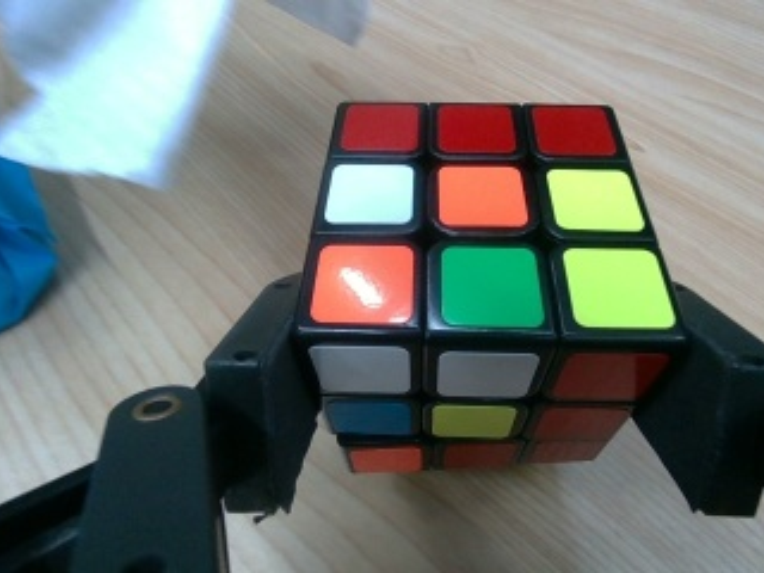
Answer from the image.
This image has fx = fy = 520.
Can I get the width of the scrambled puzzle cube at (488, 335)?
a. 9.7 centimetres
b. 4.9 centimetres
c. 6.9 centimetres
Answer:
b
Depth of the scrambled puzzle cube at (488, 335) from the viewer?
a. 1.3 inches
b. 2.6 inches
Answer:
b
